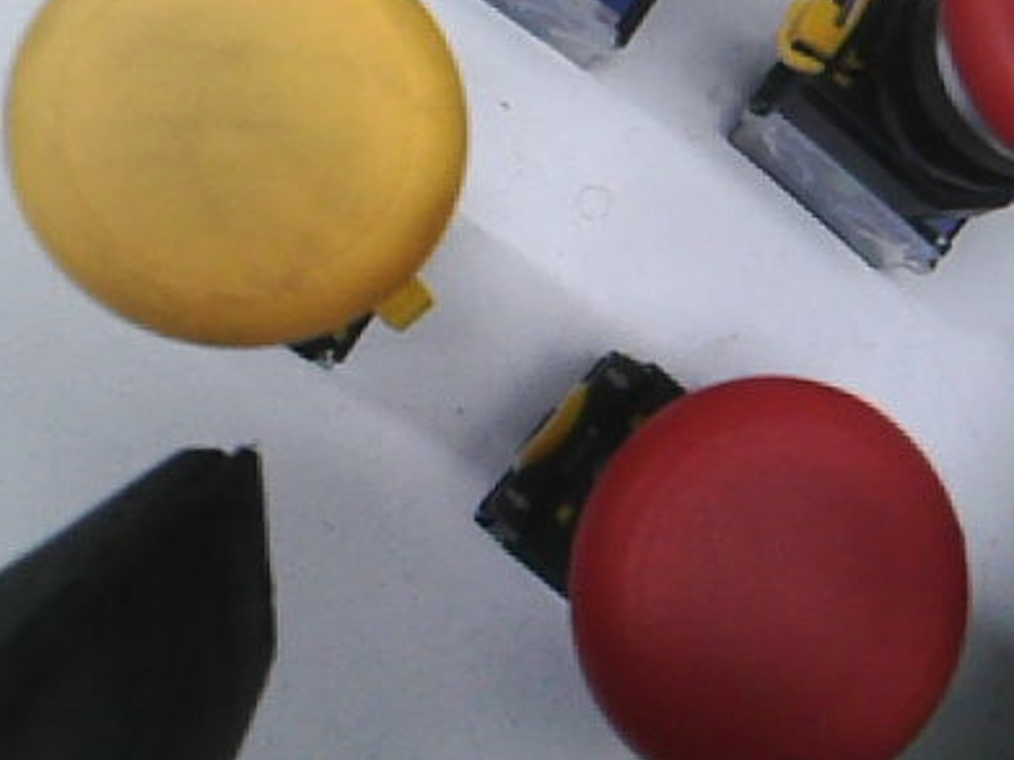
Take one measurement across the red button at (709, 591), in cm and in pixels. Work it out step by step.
Real size ≈ 3.7 cm
Opposite edges: (569, 591), (966, 591)
Size in the image = 966 - 569 = 397 px
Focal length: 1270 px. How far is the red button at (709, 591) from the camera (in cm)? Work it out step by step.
Depth = focal length * real size / size in the image = 1270 * 3.7 / 397 = 11.8 cm
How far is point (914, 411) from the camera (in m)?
0.201
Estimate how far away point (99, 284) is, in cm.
10.6
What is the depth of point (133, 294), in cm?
10.6
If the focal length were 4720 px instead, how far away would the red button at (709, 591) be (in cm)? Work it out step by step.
Depth = focal length * real size / size in the image = 4720 * 3.7 / 397 = 44.0 cm
